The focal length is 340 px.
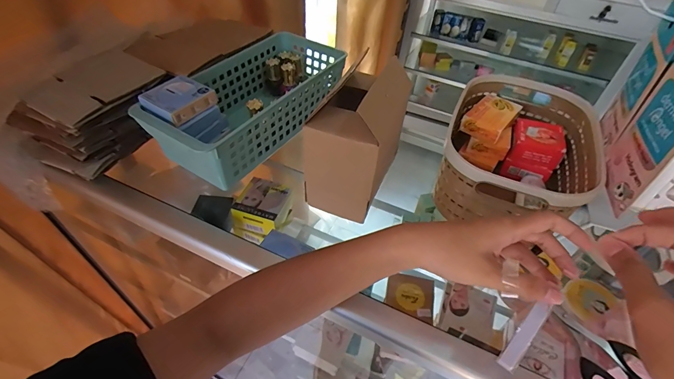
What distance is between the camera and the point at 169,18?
2.213ft

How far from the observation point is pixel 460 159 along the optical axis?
36.2cm

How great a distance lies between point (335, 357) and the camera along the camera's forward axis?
0.498 metres

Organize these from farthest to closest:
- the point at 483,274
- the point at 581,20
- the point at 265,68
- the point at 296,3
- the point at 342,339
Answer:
the point at 581,20 > the point at 296,3 > the point at 265,68 > the point at 342,339 > the point at 483,274

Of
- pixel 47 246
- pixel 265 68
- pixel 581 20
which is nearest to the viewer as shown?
pixel 265 68

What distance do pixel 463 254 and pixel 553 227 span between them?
83 millimetres

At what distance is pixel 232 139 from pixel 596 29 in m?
1.526

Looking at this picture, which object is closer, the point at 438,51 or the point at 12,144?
the point at 12,144

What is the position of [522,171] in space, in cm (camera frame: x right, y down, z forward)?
(25.0, -2.5, 45.6)

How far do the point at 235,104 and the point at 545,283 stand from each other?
1.581 feet

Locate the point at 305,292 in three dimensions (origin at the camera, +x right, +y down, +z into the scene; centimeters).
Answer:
(-2.8, 9.1, 29.8)

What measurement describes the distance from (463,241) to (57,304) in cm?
76.6

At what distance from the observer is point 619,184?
0.319 m

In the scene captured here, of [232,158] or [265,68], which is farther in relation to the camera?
[265,68]

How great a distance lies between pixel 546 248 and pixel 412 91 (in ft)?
6.733

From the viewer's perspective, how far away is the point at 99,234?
67.9 cm

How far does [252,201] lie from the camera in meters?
0.613

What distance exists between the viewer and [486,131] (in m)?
0.434

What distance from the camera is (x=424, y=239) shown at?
10.88 inches

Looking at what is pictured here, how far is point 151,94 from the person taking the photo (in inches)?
16.22

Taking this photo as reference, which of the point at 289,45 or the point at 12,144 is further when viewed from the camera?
the point at 289,45

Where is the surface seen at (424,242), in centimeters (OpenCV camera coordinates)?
(7.2, 4.3, 27.6)

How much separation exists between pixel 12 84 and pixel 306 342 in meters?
0.650
